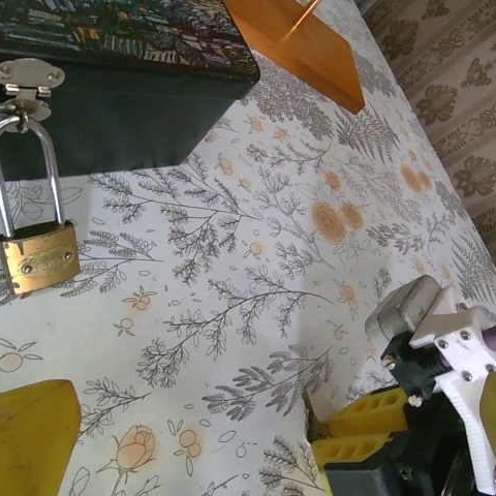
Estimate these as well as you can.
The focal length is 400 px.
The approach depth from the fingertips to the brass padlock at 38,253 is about 8.1 cm.
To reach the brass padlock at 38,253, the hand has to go left.
